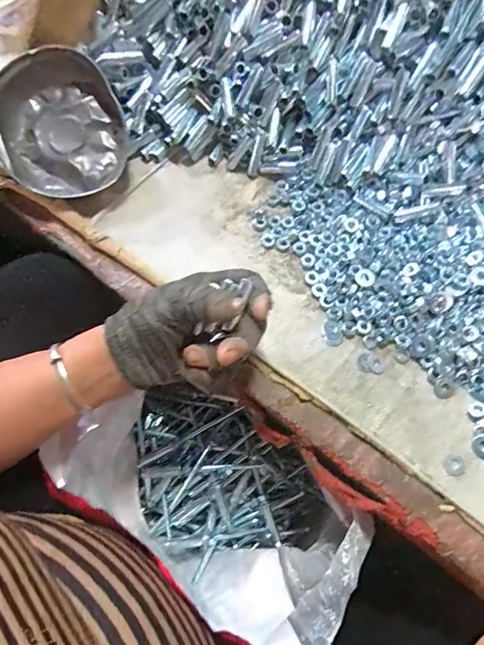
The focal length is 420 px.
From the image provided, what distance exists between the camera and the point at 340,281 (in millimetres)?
411

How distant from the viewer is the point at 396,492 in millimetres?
358

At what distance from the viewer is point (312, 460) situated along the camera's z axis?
1.253 ft

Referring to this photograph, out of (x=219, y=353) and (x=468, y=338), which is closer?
(x=219, y=353)

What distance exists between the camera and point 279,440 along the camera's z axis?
15.60 inches

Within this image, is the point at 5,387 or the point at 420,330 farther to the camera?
the point at 420,330

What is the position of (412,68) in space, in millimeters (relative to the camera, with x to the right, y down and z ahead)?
(168, -249, 425)

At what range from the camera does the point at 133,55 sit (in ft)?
1.452

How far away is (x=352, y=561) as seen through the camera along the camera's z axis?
1.238 ft

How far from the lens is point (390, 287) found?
40.3 cm

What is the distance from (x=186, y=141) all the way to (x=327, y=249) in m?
0.193

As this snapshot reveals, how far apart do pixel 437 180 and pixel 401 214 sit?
0.048 meters

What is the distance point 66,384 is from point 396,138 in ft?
1.295

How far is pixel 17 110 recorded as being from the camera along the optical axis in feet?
1.477

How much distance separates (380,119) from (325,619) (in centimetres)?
47.4

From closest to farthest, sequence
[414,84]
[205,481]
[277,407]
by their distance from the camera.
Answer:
[277,407]
[414,84]
[205,481]

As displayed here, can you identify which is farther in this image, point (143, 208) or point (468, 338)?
point (143, 208)

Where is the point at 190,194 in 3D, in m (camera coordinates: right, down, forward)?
(-0.056, -0.138, 0.462)

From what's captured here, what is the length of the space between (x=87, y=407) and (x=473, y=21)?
50.7 centimetres

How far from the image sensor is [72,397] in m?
0.344

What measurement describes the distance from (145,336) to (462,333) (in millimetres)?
279

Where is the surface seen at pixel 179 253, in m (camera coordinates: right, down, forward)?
(-0.065, -0.070, 0.437)

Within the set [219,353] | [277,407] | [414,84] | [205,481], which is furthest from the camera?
[205,481]
